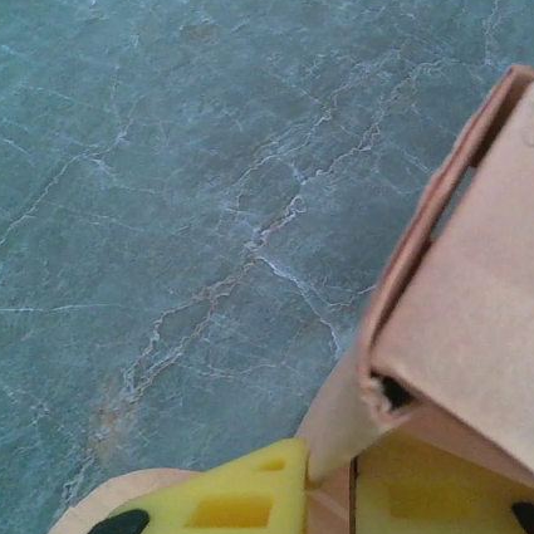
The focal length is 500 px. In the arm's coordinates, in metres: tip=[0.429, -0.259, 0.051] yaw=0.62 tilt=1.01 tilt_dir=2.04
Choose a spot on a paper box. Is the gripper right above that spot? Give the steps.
Paper box: at (524, 341)
Going straight down, the gripper lands at: (330, 450)
Gap right in the image ≈ 0.008 m
Gap up in the image ≈ 0.001 m
Image right, in the arm's axes = (cos(yaw), sin(yaw)) = (cos(0.62), sin(0.62)) = (0.814, 0.581)
Image up, in the arm's axes = (-sin(yaw), cos(yaw)) = (-0.581, 0.814)
Move = gap right * image right + gap up * image up = 0.008 * (0.814, 0.581) + 0.001 * (-0.581, 0.814) = (0.006, 0.005) m
Target = tip + move = (0.429, -0.259) + (0.006, 0.005) = (0.435, -0.254) m
Distance to move = sqrt(0.006^2 + 0.005^2) = 0.008 m
Lined up (within 0.02 m)? 0.008 < 0.02, so yes
